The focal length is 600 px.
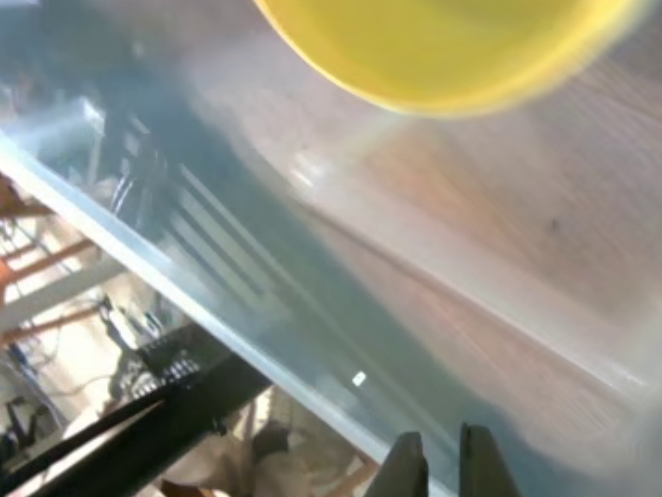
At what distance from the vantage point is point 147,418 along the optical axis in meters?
0.315

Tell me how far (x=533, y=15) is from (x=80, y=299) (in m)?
2.539

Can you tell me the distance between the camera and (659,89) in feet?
0.562

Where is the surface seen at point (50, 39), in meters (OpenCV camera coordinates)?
(-0.155, -0.118, 0.366)

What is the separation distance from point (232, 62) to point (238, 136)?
0.122 feet

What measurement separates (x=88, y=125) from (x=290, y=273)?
0.487 feet

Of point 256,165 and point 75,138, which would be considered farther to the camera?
point 75,138

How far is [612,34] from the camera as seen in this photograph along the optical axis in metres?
0.174

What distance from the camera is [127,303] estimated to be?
2362mm

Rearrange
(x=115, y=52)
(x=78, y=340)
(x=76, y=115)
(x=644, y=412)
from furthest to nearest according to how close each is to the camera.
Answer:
(x=78, y=340), (x=76, y=115), (x=115, y=52), (x=644, y=412)

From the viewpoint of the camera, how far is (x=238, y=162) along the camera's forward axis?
0.320 m

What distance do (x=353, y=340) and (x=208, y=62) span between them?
156mm

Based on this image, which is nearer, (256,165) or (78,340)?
(256,165)

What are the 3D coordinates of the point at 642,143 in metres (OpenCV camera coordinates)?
(0.101, -0.034, 0.181)

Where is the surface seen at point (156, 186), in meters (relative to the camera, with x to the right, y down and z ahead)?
(-0.100, -0.037, 0.373)

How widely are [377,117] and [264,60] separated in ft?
0.210

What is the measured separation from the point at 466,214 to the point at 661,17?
10.2cm

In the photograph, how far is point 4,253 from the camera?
8.008 ft

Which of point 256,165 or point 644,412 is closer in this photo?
point 644,412

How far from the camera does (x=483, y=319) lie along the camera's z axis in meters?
0.256

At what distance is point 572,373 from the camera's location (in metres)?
0.237

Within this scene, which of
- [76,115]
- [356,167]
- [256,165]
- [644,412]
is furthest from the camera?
[76,115]

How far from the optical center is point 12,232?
246.3 centimetres
